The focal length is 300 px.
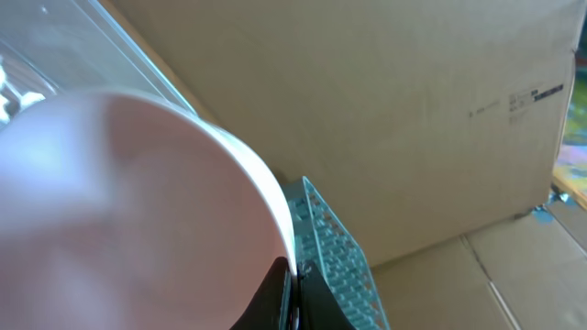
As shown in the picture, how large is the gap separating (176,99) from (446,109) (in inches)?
25.32

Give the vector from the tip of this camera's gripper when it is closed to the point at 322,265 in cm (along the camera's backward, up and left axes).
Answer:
(-46.5, -15.3, -5.3)

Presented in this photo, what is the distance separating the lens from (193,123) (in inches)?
4.21

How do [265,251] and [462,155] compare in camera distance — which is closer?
[265,251]

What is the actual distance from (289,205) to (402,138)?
349 mm

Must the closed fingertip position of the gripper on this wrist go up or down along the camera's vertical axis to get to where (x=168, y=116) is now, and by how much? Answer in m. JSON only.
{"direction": "up", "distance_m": 0.052}

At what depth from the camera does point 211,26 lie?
530 millimetres

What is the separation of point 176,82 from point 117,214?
19.87 inches

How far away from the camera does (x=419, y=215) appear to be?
1.03m

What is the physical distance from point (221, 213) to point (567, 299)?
131.4 cm

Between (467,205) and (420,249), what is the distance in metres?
0.29

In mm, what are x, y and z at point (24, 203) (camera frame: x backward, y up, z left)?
(-109, -14, 100)

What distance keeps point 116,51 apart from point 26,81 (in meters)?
0.09

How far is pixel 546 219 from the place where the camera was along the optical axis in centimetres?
109.5

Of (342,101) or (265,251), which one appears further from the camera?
(342,101)

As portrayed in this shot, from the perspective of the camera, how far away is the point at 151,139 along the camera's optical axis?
0.12m

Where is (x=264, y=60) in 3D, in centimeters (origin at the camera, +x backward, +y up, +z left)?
(-58.5, 20.7, 5.9)

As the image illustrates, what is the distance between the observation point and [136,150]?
0.12 m

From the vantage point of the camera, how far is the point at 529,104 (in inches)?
29.97

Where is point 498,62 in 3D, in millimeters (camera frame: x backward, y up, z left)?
(-664, 233, -459)

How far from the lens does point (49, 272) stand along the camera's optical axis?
4.54 inches

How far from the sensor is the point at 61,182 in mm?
114

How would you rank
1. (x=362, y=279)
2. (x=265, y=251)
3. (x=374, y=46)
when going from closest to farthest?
(x=265, y=251) < (x=374, y=46) < (x=362, y=279)

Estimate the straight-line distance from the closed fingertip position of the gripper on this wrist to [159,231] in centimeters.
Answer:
6.0

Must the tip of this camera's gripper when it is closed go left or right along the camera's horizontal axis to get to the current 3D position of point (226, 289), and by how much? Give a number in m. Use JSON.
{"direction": "left", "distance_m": 0.026}

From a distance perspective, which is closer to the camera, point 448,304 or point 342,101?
point 342,101

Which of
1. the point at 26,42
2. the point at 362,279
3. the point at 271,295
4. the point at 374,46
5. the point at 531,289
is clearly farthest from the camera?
the point at 531,289
